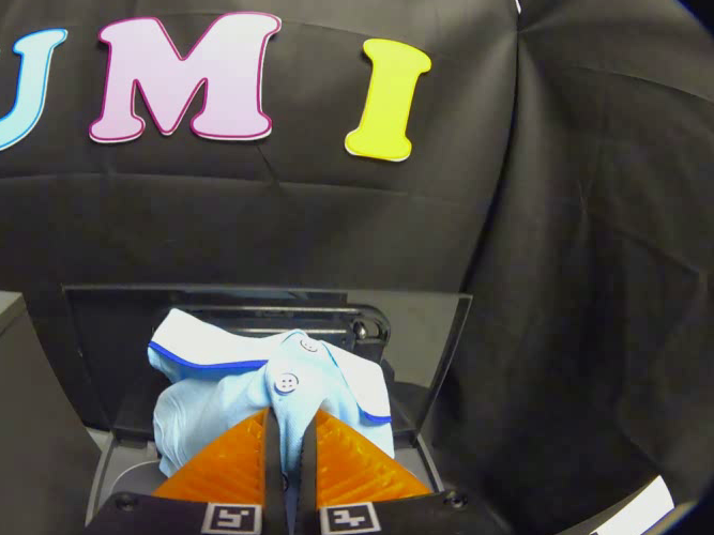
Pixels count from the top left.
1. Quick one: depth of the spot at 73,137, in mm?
I'd say 449 millimetres.
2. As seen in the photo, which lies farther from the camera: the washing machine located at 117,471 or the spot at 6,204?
The spot at 6,204 is more distant.
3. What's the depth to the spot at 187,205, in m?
The depth is 0.594 metres.
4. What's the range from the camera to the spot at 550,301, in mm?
681 millimetres or so.
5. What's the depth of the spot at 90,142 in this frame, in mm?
Somewhere near 469 millimetres.
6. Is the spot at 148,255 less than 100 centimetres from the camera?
Yes
